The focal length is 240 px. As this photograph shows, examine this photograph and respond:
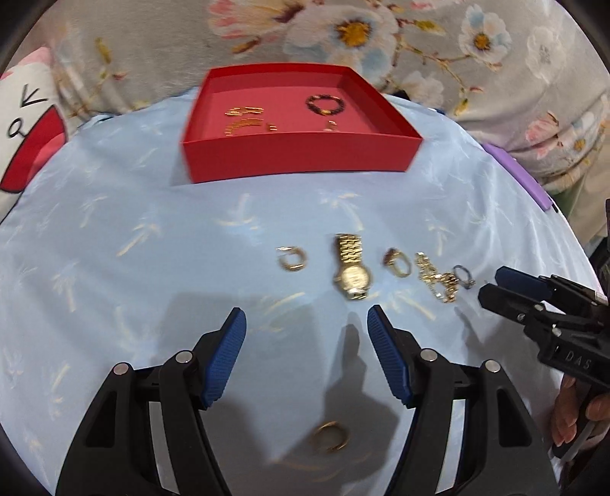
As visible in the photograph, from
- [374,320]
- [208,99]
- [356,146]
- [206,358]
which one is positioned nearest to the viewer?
[206,358]

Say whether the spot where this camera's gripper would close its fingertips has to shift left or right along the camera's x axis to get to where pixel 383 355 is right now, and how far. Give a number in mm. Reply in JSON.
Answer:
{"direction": "right", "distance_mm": 34}

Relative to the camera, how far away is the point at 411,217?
0.209 meters

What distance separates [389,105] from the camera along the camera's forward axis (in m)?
0.253

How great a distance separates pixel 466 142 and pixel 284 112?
0.400 metres

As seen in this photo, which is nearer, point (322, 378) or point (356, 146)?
point (322, 378)

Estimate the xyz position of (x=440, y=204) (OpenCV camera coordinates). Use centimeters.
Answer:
(15.3, -4.9, 23.3)

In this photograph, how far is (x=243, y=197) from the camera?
19.6 cm

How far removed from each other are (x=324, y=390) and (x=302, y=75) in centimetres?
43.5

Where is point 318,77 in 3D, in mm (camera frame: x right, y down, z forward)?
(24, -301, 336)

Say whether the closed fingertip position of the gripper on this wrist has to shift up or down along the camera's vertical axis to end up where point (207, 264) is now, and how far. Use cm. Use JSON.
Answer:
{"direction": "up", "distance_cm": 2.3}

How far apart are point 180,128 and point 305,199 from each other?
221 millimetres

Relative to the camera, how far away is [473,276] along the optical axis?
17.3 centimetres

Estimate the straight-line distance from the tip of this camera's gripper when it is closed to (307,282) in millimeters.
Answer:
25

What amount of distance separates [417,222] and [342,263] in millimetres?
101

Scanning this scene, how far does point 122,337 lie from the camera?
0.349ft

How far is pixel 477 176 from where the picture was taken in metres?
0.311

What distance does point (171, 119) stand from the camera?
27.7 cm

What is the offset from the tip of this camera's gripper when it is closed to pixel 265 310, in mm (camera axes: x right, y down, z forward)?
(-24, 3, 6)

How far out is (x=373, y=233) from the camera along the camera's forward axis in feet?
0.619

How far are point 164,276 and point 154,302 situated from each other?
0.021 meters

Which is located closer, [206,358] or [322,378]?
[206,358]

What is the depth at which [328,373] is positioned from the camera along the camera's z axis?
0.382 ft

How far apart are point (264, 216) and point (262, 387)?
127 millimetres

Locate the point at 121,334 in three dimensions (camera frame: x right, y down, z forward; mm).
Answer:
(-116, 55, 107)

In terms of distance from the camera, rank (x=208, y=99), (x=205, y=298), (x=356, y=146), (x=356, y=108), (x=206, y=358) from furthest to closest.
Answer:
1. (x=356, y=108)
2. (x=208, y=99)
3. (x=356, y=146)
4. (x=205, y=298)
5. (x=206, y=358)
